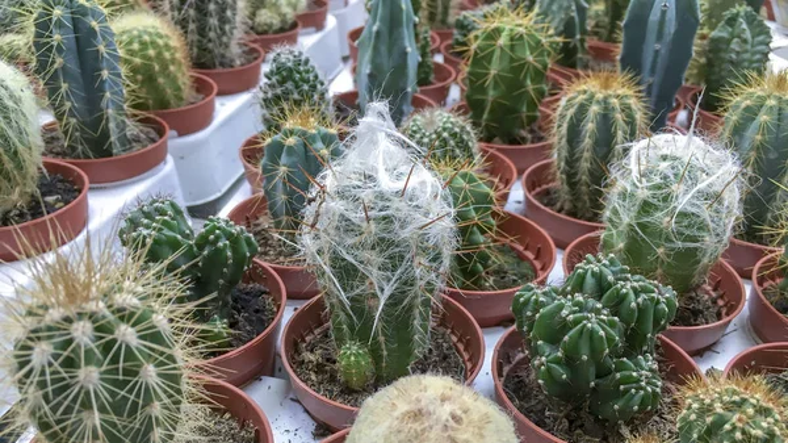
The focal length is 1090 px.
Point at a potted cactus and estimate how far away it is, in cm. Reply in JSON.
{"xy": [376, 279], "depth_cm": 32.7}
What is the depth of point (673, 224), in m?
0.373
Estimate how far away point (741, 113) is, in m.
0.427
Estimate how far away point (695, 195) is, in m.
0.373
